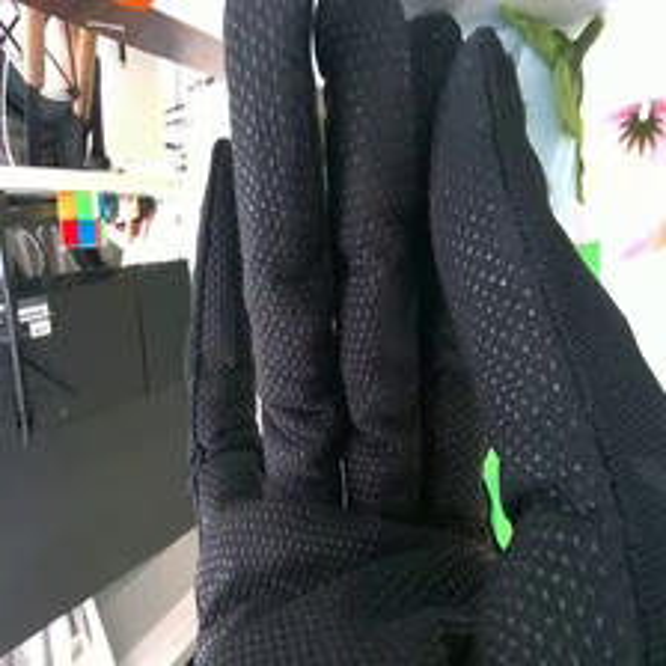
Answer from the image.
Q1. how far away is pixel x=28, y=355 from the camera in this shot
I need it in centimetres. No need to be exact. Just the number.
A1. 56

Q2. depth from camera for pixel x=60, y=602
I need it in centimetres. No need to be exact. Just the number.
A2. 62

Q3. Estimate, in the real 3D scene, the distance from pixel x=28, y=355 to pixel x=60, y=602. I need it in centimetres. No need to be exact. Just the number.
A3. 27

